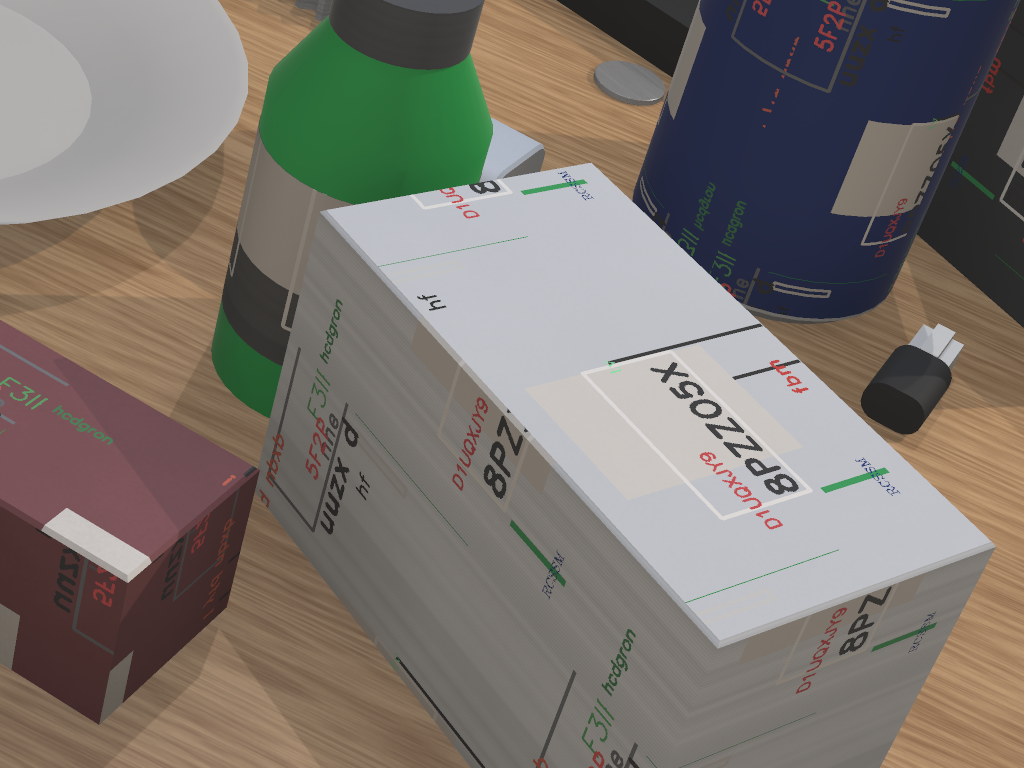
1. Quick check: how far is the plug at x=912, y=380 from the coin at x=629, y=83, in inches?
5.9 inches
2. How far back from the lens is the box at x=599, y=492, in inches?
14.6 inches
3. What is the range offset of the coin at x=629, y=83 behind the spot at pixel x=929, y=604, in inches?
9.9 inches
4. Of the plug at x=912, y=380 and the spot at pixel x=571, y=177, which one is farther from the camera?
The plug at x=912, y=380
5. How far into the scene is the spot at pixel x=780, y=747, counting from the camera, in inches?
15.3 inches
6. what is distance of the spot at pixel x=478, y=290 to the camera
Give it in inches.
16.1 inches
